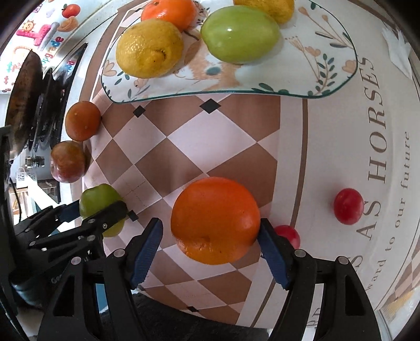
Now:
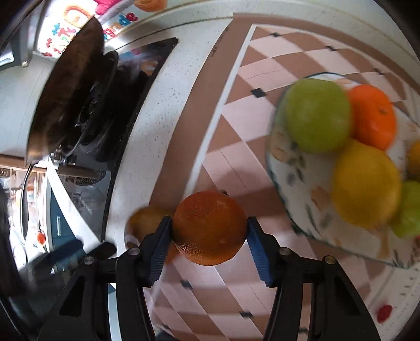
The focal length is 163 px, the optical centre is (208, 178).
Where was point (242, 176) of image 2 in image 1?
[106, 100]
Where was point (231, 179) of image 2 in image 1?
[102, 105]
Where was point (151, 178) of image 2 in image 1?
hidden
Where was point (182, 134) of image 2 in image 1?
[83, 97]
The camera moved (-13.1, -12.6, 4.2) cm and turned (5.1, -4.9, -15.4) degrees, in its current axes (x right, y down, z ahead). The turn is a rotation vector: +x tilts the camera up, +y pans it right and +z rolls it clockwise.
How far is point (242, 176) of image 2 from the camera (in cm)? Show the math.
Same point in image 1: (106, 100)
Lens distortion: too large to triangulate
Estimated depth ≈ 15.8 cm
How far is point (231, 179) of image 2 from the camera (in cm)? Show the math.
Same point in image 1: (102, 105)
Lens distortion: too large to triangulate
Estimated depth ≈ 16.2 cm
